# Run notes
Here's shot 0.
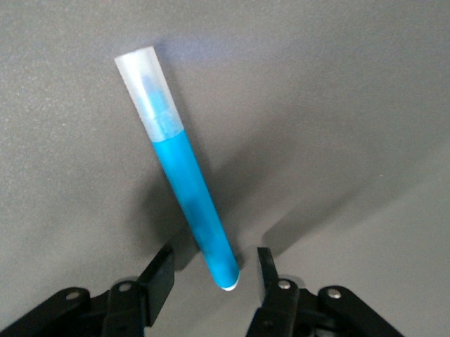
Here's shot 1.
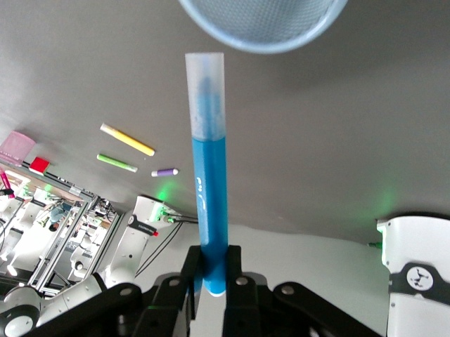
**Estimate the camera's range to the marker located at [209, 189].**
13.4 cm.

